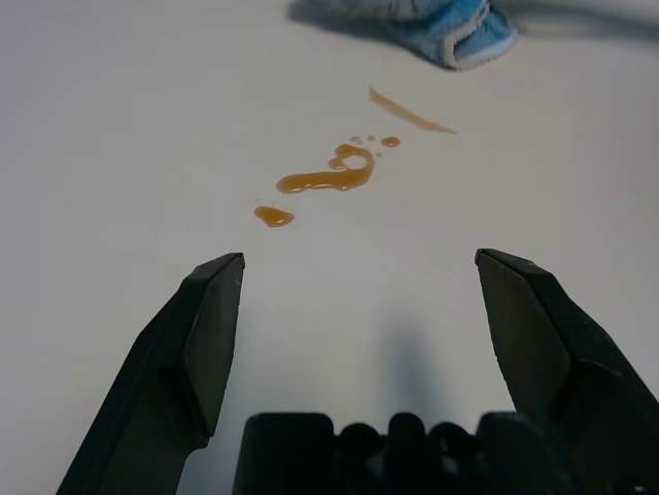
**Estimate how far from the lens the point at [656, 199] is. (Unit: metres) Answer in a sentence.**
The point at [656, 199] is at a depth of 0.23 m.

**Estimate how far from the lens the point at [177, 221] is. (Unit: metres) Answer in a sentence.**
The point at [177, 221] is at a depth of 0.21 m.

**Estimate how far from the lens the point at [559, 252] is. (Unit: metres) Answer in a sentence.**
The point at [559, 252] is at a depth of 0.21 m.

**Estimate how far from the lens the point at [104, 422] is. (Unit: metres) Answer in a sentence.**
The point at [104, 422] is at a depth of 0.07 m.

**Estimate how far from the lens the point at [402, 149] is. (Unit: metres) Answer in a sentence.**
The point at [402, 149] is at a depth of 0.25 m.

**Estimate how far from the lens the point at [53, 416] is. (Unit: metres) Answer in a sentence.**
The point at [53, 416] is at a depth of 0.15 m.

